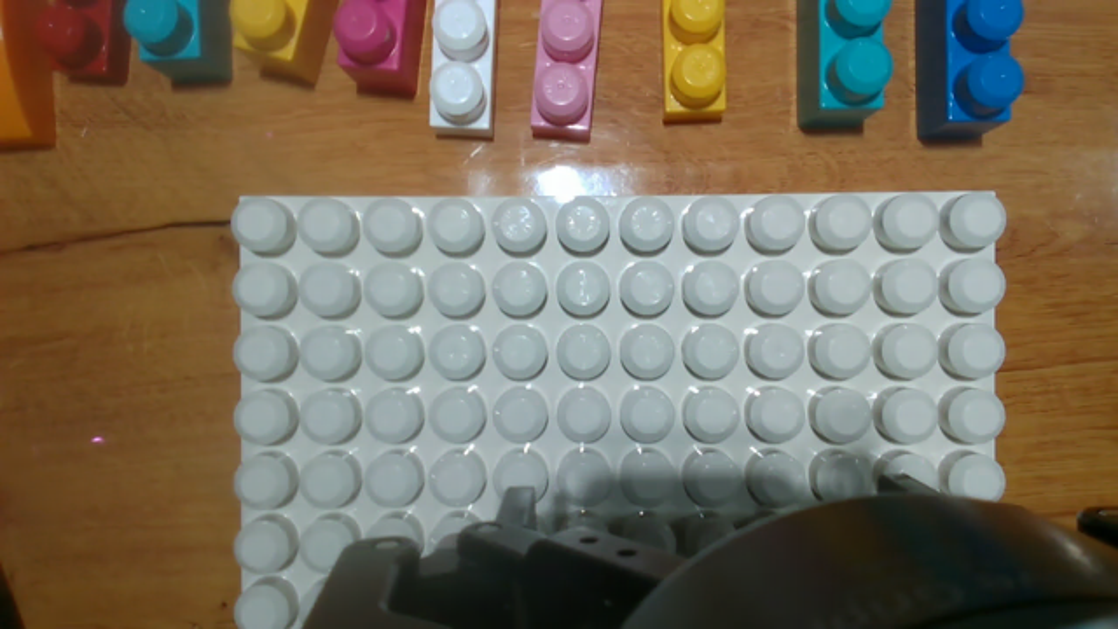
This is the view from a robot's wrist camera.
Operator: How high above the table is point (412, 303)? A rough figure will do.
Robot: Its height is 3 cm.
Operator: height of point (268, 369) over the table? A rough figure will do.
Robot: It's 4 cm up.
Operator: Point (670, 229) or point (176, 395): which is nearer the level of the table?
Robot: It's point (176, 395).
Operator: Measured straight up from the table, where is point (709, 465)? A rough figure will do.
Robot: Its height is 3 cm.
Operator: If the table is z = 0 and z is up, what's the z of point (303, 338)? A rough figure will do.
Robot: It's 3 cm up.
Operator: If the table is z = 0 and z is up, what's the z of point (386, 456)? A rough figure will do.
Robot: It's 3 cm up.
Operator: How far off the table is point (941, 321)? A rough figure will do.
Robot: It's 3 cm up.
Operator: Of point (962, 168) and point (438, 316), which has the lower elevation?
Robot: It's point (962, 168).
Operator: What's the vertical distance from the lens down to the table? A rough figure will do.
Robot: It's 42 cm up.
